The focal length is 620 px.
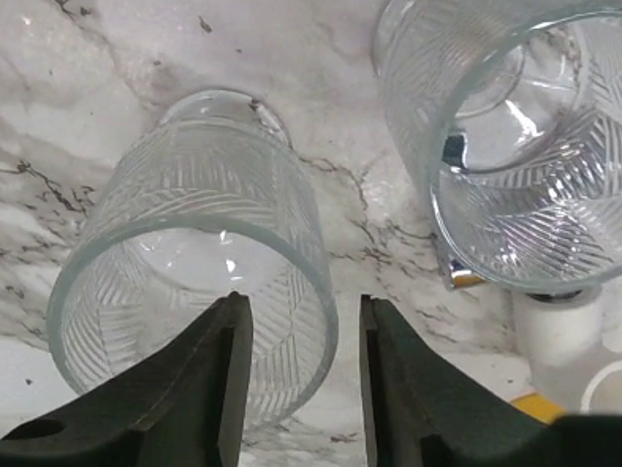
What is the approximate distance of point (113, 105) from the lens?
9.22 inches

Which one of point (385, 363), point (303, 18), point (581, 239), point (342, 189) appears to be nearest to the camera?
point (385, 363)

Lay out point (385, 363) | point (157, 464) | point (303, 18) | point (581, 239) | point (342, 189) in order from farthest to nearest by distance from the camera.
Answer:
1. point (342, 189)
2. point (303, 18)
3. point (581, 239)
4. point (385, 363)
5. point (157, 464)

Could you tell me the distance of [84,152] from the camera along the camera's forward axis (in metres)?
0.242

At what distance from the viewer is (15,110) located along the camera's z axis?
23.3cm

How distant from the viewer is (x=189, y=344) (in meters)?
0.111

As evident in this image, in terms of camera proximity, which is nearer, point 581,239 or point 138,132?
point 581,239

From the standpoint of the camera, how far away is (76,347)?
0.155 meters

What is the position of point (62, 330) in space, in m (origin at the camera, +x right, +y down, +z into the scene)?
(-0.059, 0.023, 0.149)

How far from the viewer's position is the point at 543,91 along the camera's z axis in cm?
24.0

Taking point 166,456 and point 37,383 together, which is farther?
point 37,383

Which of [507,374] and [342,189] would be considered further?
[507,374]

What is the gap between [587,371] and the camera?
0.251 m

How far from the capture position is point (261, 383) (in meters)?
0.170

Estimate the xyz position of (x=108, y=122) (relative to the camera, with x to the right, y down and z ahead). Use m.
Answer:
(-0.077, -0.042, 0.237)

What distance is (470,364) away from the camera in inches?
12.17

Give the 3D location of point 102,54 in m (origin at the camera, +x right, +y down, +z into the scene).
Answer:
(-0.075, -0.064, 0.225)

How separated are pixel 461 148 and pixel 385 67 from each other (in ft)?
0.187

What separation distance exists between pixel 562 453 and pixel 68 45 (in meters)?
0.227

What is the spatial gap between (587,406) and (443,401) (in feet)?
0.646

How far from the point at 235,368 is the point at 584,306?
0.174 m

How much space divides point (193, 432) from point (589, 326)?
0.206 meters

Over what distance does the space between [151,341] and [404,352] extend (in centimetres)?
10.3
